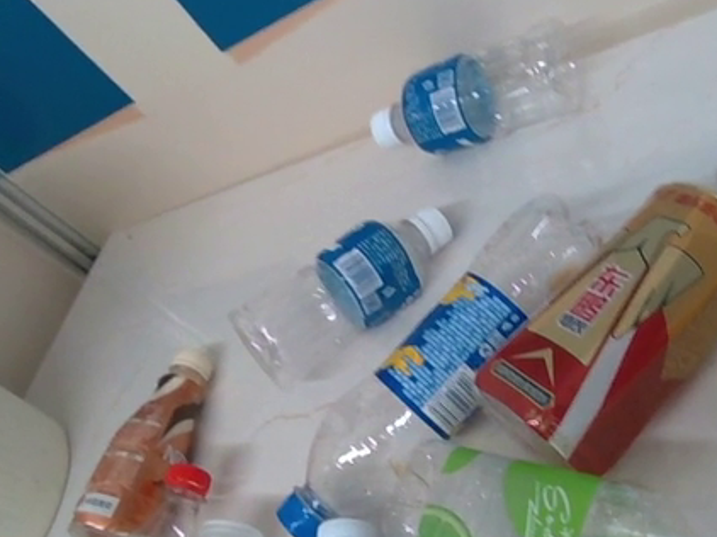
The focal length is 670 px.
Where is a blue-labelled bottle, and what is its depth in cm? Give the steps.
Position in the image: (471, 99)
Opposite edges: (373, 133), (571, 62)
Apparent size = √((571 − 373)² + (133 − 62)²) = 210 px
Physical size ≈ 15.6 cm
Distance = focal length × physical size / apparent size = 670 × 15.6 / 210 = 49.8 cm
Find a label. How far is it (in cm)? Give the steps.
Position in the image: (430, 371)
Opposite edges: (409, 408), (509, 299)
Apparent size = √((509 − 409)² + (408 − 299)²) = 148 px
Physical size ≈ 7.7 cm
Distance = focal length × physical size / apparent size = 670 × 7.7 / 148 = 34.9 cm
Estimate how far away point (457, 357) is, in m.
0.345
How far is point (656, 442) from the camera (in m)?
0.318
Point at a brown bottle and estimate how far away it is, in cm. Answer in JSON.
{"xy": [119, 503], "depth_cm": 44.2}
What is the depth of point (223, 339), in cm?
57.5
